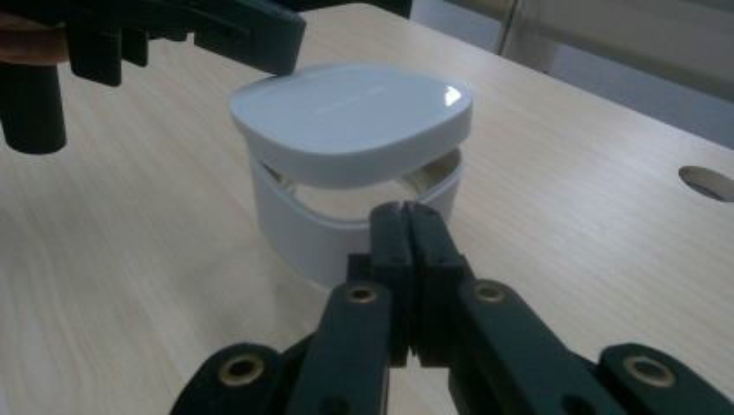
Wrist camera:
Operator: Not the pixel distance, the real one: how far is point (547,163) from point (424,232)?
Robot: 280 mm
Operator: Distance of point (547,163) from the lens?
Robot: 325 mm
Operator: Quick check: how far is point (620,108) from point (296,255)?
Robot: 438 mm
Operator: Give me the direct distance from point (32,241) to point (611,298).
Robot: 355 mm
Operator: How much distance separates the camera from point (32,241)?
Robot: 227 mm
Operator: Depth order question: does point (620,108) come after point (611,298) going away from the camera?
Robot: yes
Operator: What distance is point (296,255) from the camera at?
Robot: 125 mm
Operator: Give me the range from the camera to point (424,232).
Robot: 89 mm
